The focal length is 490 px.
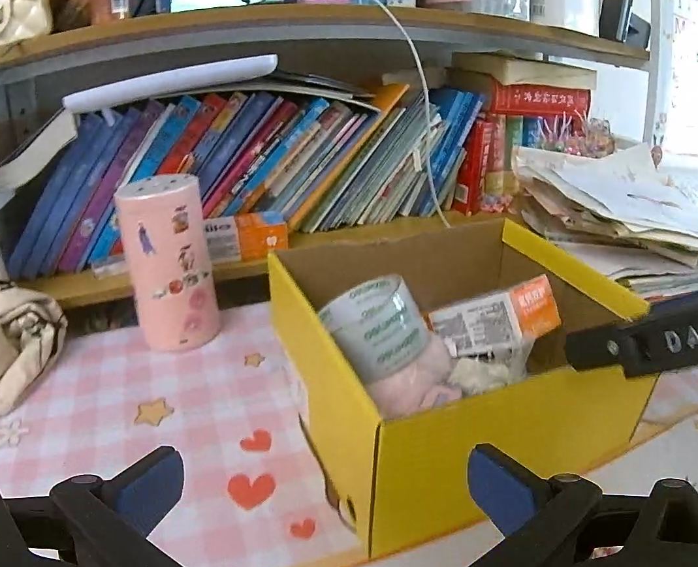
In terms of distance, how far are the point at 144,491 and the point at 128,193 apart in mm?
371

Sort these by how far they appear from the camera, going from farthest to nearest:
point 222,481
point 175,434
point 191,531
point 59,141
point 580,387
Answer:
point 59,141
point 175,434
point 222,481
point 191,531
point 580,387

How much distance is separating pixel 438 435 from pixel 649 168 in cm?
68.1

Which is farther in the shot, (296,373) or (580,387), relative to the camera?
(296,373)

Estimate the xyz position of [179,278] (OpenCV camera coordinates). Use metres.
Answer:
(-0.158, -0.006, 0.436)

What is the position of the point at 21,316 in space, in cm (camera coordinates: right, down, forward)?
(-33.6, 2.6, 42.1)

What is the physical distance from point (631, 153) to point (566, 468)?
0.595 meters

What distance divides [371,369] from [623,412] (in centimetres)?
17.9

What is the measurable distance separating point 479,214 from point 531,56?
27.6 centimetres

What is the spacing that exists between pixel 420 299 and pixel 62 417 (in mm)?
350

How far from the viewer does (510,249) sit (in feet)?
1.515

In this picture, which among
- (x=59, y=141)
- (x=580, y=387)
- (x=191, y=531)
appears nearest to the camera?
(x=580, y=387)

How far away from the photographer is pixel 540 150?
675mm

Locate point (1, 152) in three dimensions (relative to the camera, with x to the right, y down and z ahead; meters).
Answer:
(-0.480, -0.199, 0.541)

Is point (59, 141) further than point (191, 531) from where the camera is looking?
Yes

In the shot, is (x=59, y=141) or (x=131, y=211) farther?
(x=59, y=141)

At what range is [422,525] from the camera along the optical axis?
0.865 ft

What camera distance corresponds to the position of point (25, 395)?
1.297 ft

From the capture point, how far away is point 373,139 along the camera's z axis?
0.618m

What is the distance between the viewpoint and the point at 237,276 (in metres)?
0.557

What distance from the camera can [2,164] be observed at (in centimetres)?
42.8

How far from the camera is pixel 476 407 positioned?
0.748 feet

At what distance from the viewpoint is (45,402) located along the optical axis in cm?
38.9
